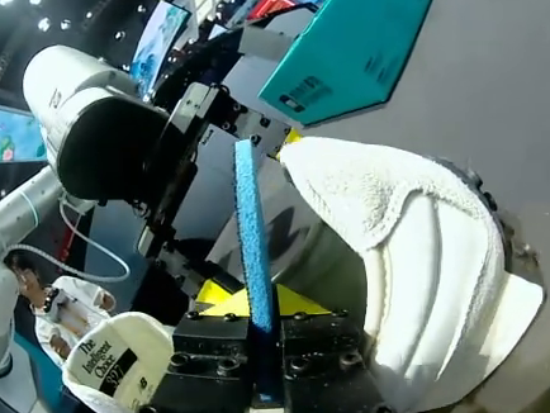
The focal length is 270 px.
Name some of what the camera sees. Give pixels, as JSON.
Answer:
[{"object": "insole", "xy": [251, 233]}]

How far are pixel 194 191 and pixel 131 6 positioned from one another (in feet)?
19.370

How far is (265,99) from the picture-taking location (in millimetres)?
611

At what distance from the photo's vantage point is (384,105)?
1.055ft

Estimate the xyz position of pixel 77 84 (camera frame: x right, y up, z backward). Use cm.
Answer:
(-16.2, 9.8, -16.0)

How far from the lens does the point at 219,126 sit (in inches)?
6.43

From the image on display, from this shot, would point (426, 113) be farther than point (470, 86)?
Yes

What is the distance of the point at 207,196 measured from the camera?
2531mm

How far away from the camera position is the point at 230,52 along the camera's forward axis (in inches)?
93.59

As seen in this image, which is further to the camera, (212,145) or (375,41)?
(212,145)

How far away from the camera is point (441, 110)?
208 mm

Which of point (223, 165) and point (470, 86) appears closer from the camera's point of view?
point (470, 86)

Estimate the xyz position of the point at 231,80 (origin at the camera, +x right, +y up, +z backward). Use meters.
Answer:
(-0.417, 1.212, -2.367)

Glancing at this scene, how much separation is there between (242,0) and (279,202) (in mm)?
8004

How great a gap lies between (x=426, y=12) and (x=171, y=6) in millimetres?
7599

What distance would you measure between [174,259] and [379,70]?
1.079ft

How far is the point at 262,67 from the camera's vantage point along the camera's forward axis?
241.1 cm

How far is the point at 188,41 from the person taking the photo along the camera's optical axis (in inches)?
238.55
